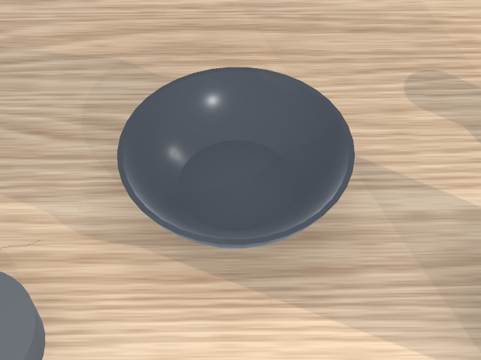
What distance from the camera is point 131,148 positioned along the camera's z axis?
0.353 meters

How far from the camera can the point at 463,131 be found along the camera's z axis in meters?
0.398

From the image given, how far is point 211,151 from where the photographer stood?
38.4 centimetres

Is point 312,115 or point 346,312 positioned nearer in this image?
point 346,312

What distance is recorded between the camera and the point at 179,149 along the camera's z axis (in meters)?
0.379

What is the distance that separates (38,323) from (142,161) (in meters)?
0.100

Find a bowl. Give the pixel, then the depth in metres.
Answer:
(235, 157), 0.381 metres

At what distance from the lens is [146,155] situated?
363mm

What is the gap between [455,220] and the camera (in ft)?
1.172

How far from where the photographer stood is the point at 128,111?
0.410 m

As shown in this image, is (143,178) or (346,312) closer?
(346,312)

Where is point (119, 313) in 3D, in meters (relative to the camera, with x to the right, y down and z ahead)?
(-0.059, 0.065, 0.324)

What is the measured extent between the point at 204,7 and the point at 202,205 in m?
0.178

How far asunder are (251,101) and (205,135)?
0.033m

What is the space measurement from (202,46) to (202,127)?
0.086 m

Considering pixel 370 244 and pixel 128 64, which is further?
pixel 128 64

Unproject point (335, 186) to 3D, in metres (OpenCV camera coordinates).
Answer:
(0.048, 0.003, 0.338)

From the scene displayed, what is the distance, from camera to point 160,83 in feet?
1.397
